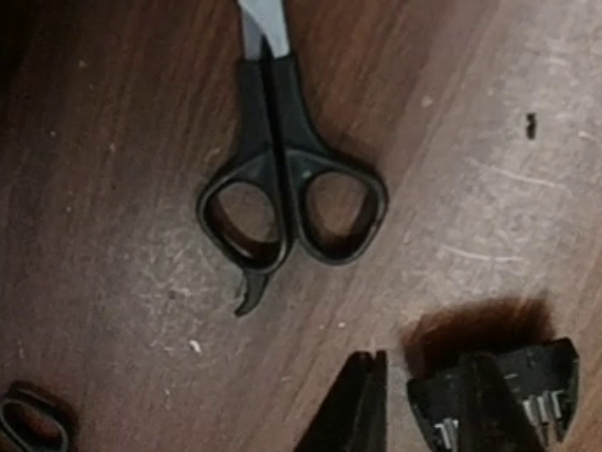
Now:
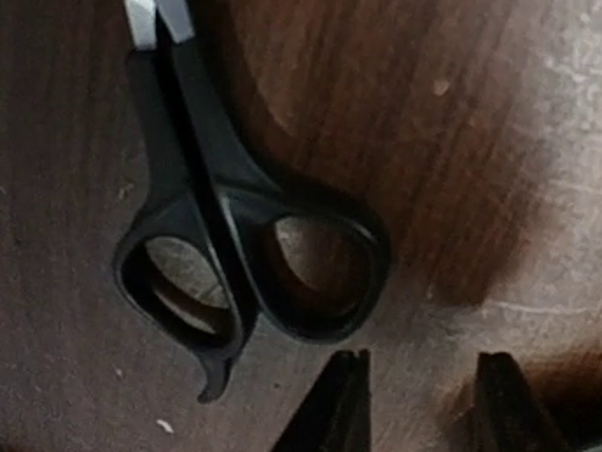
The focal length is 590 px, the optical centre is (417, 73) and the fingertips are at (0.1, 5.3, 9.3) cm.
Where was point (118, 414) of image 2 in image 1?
[159, 334]
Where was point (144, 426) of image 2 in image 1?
[178, 345]
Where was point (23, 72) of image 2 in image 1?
[152, 66]
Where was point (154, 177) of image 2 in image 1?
[245, 142]
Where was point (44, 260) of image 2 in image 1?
[133, 203]
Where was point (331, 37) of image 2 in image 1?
[366, 66]
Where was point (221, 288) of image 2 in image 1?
[273, 221]
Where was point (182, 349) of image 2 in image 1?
[232, 267]
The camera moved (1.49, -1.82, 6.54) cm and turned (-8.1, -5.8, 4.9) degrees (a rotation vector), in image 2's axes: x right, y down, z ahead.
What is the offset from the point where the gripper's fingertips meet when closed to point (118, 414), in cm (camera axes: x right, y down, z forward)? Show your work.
In image 1: (159, 334)
Lens distortion: too large to triangulate
Depth by eye: about 11.5 cm
Right of the camera: about -7.3 cm
Down from the camera: about 8.3 cm
From the fingertips = (right, down, depth) - fingertips = (-7.3, 8.3, 11.5) - (0.1, 5.3, 9.3) = (-7.4, 3.0, 2.2) cm
Between the fingers? no
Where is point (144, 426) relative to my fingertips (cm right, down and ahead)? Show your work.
In image 1: (178, 345)
Lens distortion: too large to triangulate
Depth by eye: about 11.6 cm
Right of the camera: about -6.7 cm
Down from the camera: about 8.6 cm
From the fingertips = (right, down, depth) - fingertips = (-6.7, 8.6, 11.6) - (0.1, 5.3, 9.3) = (-6.8, 3.3, 2.3) cm
Between the fingers? no
